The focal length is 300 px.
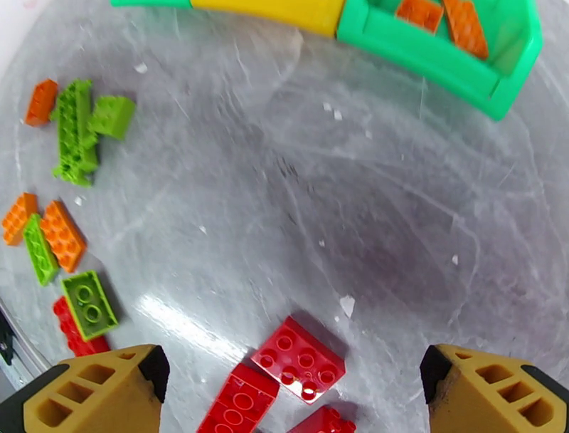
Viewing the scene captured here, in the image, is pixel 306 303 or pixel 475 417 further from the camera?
pixel 306 303

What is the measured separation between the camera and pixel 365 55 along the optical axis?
0.619 ft

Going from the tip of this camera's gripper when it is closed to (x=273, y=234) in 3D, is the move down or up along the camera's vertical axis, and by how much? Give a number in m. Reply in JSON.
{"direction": "up", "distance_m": 0.039}

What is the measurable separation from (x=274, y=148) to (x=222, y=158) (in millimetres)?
36

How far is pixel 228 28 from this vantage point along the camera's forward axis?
0.672ft

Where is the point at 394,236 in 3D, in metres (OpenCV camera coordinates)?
(0.063, 0.011, 0.176)

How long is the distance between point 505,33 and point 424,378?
0.758 feet

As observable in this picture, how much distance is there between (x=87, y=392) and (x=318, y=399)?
156 millimetres

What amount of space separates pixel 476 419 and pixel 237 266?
0.159 meters

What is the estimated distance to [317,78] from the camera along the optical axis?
0.627 feet

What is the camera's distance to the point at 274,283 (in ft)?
0.597

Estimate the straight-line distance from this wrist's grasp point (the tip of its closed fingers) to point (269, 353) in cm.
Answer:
7.5

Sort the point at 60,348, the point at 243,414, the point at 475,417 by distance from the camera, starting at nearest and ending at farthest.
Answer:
the point at 475,417 → the point at 243,414 → the point at 60,348

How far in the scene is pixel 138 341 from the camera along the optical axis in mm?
190

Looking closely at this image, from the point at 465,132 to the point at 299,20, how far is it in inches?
5.35

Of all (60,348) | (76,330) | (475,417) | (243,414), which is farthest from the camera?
(60,348)

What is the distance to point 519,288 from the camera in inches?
6.30

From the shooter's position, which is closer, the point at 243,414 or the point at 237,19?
the point at 243,414

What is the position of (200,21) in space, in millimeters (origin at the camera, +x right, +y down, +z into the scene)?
(-81, -174, 210)

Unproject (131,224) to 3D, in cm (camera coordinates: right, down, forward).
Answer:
(-11.9, 0.5, 19.9)

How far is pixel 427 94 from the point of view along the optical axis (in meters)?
0.181

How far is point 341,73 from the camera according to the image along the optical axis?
0.190 metres

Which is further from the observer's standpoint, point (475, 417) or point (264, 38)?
point (264, 38)

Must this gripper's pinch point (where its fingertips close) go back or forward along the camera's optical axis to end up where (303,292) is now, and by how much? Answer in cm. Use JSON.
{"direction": "forward", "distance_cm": 9.0}

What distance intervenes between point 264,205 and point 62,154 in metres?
0.187

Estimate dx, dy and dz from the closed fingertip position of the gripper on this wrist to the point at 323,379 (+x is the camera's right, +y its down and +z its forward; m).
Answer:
(0.016, 0.043, 0.063)

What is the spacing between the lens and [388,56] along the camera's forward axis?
15.6 centimetres
